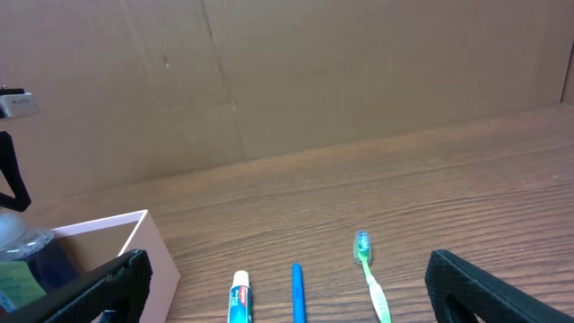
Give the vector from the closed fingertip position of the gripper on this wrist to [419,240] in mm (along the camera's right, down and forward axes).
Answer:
(158, 59, 243)

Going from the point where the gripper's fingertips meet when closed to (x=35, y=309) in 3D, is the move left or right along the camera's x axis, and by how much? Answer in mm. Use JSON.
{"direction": "left", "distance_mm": 51}

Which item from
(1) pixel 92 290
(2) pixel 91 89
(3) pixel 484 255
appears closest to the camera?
(1) pixel 92 290

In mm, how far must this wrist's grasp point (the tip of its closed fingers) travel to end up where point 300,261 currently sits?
267

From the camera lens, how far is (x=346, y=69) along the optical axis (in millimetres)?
567

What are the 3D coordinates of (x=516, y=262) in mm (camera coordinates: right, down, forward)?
(230, 102, 286)

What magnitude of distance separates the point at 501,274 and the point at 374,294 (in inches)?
4.94

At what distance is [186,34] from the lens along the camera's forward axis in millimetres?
536

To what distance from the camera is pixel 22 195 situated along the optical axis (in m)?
0.298

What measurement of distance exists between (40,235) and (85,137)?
365 mm

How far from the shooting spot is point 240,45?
0.546 meters

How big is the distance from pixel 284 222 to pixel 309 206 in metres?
0.049

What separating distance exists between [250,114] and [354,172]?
0.800 ft

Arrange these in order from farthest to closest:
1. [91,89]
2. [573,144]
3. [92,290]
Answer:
[91,89], [573,144], [92,290]

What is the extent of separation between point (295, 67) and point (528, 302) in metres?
0.547

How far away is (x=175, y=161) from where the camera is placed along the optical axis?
64.3 cm

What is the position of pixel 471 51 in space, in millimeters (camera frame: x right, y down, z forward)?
(360, -210, 556)

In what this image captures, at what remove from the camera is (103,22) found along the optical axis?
20.63 inches

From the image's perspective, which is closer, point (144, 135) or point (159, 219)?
point (159, 219)

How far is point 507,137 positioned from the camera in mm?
510

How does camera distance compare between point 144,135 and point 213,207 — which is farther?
point 144,135

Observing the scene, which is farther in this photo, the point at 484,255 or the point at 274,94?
the point at 274,94

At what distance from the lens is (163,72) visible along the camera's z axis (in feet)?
1.850

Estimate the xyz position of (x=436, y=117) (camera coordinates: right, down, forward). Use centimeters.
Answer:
(32.1, -9.1, 61.2)

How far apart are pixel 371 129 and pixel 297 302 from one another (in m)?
0.433

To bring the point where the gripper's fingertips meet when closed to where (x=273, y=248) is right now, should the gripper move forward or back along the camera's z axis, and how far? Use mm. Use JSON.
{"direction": "forward", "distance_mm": 281}

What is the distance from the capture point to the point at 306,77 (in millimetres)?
573
